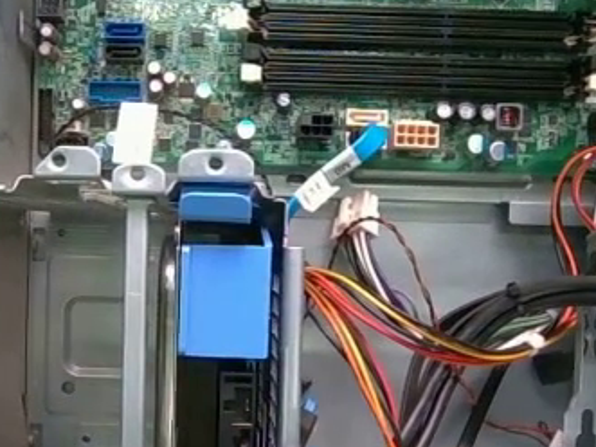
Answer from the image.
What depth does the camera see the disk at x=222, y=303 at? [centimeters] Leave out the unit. 16.5
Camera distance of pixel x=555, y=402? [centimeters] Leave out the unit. 33.9
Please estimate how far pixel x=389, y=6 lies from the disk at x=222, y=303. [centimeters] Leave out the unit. 19.3
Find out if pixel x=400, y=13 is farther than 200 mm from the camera Yes
